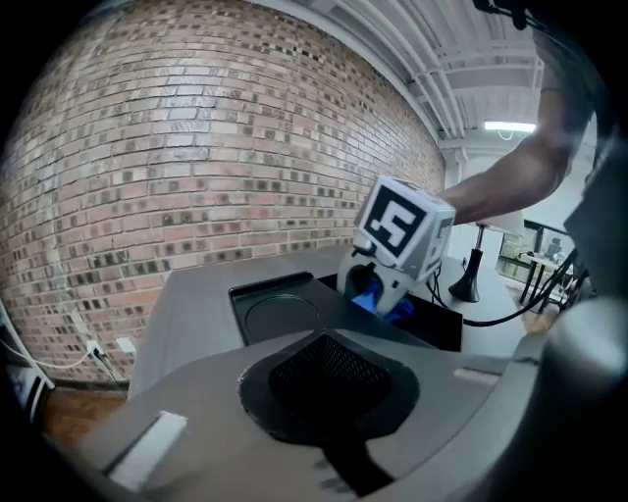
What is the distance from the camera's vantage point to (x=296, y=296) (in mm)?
193

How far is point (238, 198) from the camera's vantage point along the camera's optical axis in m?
0.564

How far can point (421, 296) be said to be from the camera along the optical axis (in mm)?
324

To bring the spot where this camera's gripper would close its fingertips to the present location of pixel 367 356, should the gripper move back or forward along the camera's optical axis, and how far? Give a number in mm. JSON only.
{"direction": "back", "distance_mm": 38}

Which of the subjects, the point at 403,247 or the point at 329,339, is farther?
the point at 403,247

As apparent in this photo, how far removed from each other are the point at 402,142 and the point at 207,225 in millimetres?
1766

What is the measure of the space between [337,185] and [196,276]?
823 millimetres

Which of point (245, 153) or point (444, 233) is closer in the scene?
point (444, 233)

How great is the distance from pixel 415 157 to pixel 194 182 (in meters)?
2.058

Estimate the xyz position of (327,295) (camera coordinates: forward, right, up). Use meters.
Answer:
(0.199, 0.013, -0.060)

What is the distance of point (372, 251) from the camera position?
0.166 metres

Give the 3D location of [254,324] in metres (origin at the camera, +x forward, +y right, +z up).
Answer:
(0.138, -0.066, -0.074)

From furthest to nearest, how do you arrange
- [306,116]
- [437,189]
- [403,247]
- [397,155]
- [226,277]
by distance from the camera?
[437,189] → [397,155] → [306,116] → [226,277] → [403,247]

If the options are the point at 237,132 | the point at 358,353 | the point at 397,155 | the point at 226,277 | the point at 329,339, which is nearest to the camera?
the point at 358,353

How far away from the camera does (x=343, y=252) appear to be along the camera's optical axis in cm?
68.6

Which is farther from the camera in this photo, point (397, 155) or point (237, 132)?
point (397, 155)

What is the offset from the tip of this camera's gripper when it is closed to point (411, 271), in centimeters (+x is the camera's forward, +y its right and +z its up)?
(0.8, 7.5, 3.7)

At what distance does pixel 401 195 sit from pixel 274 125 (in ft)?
2.462

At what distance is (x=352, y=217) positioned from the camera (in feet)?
3.207

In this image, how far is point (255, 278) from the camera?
38.9cm

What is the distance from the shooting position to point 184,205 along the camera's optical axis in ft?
1.463

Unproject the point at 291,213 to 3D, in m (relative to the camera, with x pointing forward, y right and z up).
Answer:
(0.724, -0.131, 0.198)

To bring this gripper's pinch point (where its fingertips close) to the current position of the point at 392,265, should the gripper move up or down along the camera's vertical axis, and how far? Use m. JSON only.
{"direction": "up", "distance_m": 0.039}

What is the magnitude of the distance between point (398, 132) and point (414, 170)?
1.612 feet

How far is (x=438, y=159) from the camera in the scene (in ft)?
6.358

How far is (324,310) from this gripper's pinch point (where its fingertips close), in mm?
61

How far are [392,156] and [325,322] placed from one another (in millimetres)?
1484
